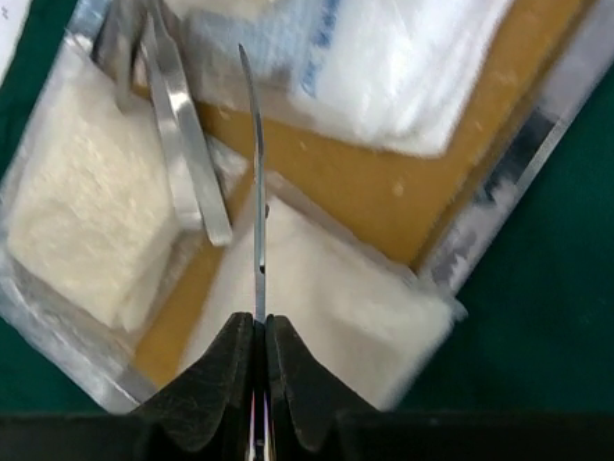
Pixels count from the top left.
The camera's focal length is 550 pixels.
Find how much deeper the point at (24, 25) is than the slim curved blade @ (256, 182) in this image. 4.4 centimetres.
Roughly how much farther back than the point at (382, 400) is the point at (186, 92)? 4.3 centimetres.
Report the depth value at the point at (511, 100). 18.3 centimetres.
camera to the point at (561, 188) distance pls 18.2 centimetres.
